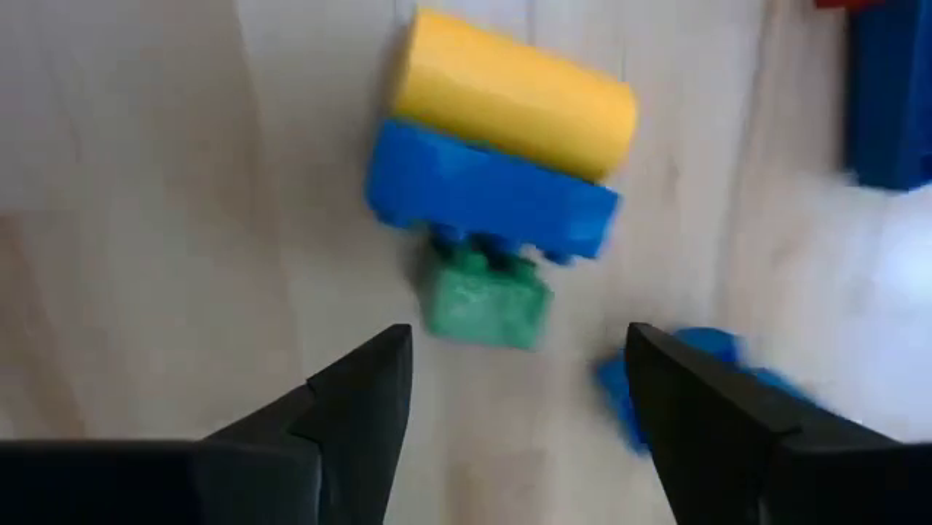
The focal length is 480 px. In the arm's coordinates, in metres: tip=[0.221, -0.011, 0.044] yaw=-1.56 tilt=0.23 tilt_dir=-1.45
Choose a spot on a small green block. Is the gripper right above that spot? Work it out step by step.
Small green block: pixel (487, 299)
Spot straight below the gripper: (476, 282)
Offset right in the image ≈ 0.004 m
Offset up in the image ≈ -0.006 m
Image right, in the arm's axes = (cos(yaw), sin(yaw)) = (cos(-1.56), sin(-1.56)) = (0.011, -1.000)
Image up, in the arm's axes = (-sin(yaw), cos(yaw)) = (1.000, 0.011)
Move = offset right × image right + offset up × image up = 0.004 × (0.011, -1.000) + (-0.006) × (1.000, 0.011) = (-0.006, -0.004) m
Target = tip + move = (0.221, -0.011) + (-0.006, -0.004) = (0.215, -0.015) m
Distance to move = √((-0.006)² + (-0.004)²) = 0.007 m
Lined up (within 0.02 m)? 0.007 < 0.02, so yes
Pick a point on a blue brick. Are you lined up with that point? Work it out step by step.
Blue brick: pixel (490, 191)
Spot straight below the gripper: (476, 282)
Offset right in the image ≈ -0.001 m
Offset up in the image ≈ 0.031 m
Image right, in the arm's axes = (cos(yaw), sin(yaw)) = (cos(-1.56), sin(-1.56)) = (0.011, -1.000)
Image up, in the arm's axes = (-sin(yaw), cos(yaw)) = (1.000, 0.011)
Move = offset right × image right + offset up × image up = -0.001 × (0.011, -1.000) + 0.031 × (1.000, 0.011) = (0.031, 0.001) m
Target = tip + move = (0.221, -0.011) + (0.031, 0.001) = (0.252, -0.010) m
Distance to move = √(0.031² + 0.001²) = 0.031 m
Lined up (within 0.02 m)? 0.031 ≥ 0.02, so no
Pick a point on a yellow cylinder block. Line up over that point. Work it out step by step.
Yellow cylinder block: pixel (510, 95)
Spot straight below the gripper: (476, 282)
Offset right in the image ≈ 0.005 m
Offset up in the image ≈ 0.055 m
Image right, in the arm's axes = (cos(yaw), sin(yaw)) = (cos(-1.56), sin(-1.56)) = (0.011, -1.000)
Image up, in the arm's axes = (-sin(yaw), cos(yaw)) = (1.000, 0.011)
Move = offset right × image right + offset up × image up = 0.005 × (0.011, -1.000) + 0.055 × (1.000, 0.011) = (0.055, -0.004) m
Target = tip + move = (0.221, -0.011) + (0.055, -0.004) = (0.276, -0.015) m
Distance to move = √(0.055² + (-0.004)²) = 0.055 m
Lined up to begin with (within 0.02 m)? 0.055 ≥ 0.02, so no
